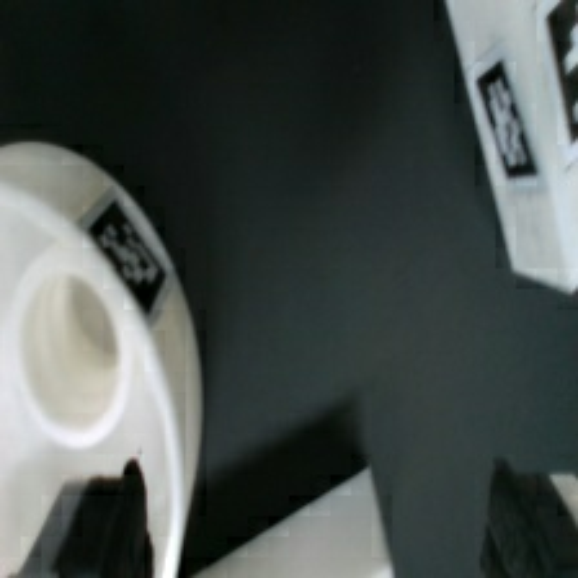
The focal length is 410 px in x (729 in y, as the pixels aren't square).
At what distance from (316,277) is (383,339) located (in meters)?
0.028

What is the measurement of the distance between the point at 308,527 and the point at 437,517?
53mm

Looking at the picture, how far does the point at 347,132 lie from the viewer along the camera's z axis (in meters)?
0.133

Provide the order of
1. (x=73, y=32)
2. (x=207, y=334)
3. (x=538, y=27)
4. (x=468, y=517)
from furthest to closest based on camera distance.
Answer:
1. (x=468, y=517)
2. (x=207, y=334)
3. (x=73, y=32)
4. (x=538, y=27)

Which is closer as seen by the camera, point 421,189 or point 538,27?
point 538,27

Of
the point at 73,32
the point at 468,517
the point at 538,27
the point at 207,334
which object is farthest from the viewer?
the point at 468,517

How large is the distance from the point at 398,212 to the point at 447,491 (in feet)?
0.223

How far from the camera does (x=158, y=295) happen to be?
123 millimetres

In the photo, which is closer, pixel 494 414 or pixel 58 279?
pixel 58 279

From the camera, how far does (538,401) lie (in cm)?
15.5

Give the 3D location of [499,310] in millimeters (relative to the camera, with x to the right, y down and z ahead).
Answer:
(74, 5, 147)

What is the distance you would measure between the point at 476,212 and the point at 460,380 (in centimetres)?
3.6

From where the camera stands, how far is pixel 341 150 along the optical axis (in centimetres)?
13.4

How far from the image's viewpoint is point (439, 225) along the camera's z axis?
0.461ft

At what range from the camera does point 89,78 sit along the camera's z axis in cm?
12.6

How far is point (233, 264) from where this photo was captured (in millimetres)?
139

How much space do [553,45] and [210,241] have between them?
0.102m

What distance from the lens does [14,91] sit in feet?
0.411

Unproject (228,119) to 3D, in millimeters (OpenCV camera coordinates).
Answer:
(-21, -30, 130)

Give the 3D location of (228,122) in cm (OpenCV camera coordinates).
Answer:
(-2.1, -2.9, 13.0)

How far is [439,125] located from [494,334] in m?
0.049

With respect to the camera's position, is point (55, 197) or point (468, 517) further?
point (468, 517)

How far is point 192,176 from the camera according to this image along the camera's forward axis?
0.436 ft
